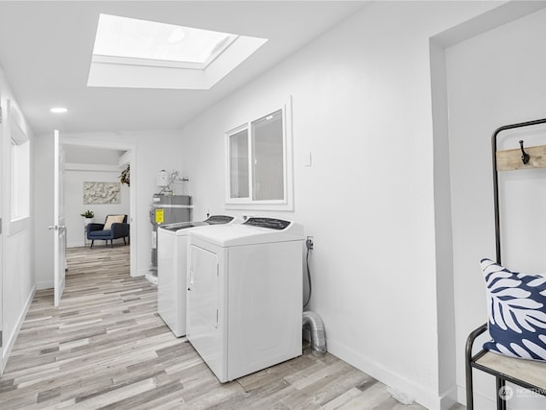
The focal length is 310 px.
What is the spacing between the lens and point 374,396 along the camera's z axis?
1809 mm

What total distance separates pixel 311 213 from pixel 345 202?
362 millimetres

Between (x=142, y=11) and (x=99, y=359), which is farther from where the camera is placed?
(x=99, y=359)

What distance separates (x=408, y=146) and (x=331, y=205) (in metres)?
0.68

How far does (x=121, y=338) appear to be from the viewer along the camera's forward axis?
8.41ft

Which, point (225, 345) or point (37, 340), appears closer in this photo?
point (225, 345)

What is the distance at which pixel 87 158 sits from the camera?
799cm

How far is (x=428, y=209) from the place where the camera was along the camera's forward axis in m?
1.69

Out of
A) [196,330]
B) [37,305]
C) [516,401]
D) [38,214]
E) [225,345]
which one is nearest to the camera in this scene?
[516,401]

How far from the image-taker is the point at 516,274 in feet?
4.32

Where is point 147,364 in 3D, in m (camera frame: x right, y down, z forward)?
(-0.88, 1.12, 2.15)

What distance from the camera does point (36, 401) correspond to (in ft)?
5.70

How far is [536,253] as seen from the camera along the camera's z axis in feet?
4.80

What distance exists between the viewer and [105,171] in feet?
28.1

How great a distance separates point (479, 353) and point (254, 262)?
1.25 m

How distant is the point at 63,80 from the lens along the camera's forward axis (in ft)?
8.26

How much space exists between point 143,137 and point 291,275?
3.66 metres

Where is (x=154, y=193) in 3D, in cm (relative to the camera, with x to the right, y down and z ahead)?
(-186, -18, 485)

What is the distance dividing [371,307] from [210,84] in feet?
8.33

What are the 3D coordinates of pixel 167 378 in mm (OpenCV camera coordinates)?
(-680, 1117, 1978)

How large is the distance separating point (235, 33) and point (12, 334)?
289 cm

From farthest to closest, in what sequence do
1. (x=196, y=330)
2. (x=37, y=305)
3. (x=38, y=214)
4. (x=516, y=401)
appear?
(x=38, y=214) > (x=37, y=305) > (x=196, y=330) > (x=516, y=401)

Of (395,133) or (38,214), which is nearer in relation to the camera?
(395,133)
